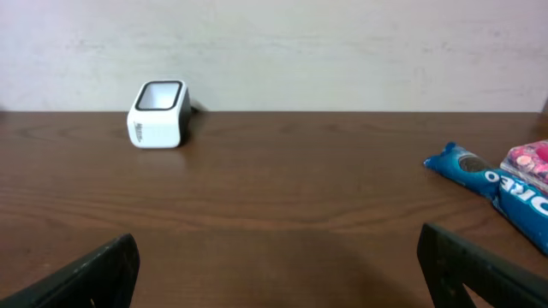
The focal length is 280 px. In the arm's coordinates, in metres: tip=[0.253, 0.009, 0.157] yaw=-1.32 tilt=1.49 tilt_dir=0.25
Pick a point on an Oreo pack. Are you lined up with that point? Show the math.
Oreo pack: at (518, 199)
Where the gripper would land if it went straight down: below the picture
Error right in the picture ~ 0.278 m
Error up in the picture ~ 0.183 m
Picture right, in the arm's axes = (cos(yaw), sin(yaw)) = (cos(-1.32), sin(-1.32)) = (0.248, -0.969)
Picture up, in the arm's axes = (-sin(yaw), cos(yaw)) = (0.969, 0.248)
Move = error right * picture right + error up * picture up = 0.278 * (0.248, -0.969) + 0.183 * (0.969, 0.248) = (0.246, -0.224) m
Goal = tip + move = (0.253, 0.009) + (0.246, -0.224) = (0.499, -0.215) m
Distance to move = sqrt(0.246**2 + (-0.224)**2) = 0.333 m
Lined up (within 0.02 m)? 0.333 >= 0.02, so no
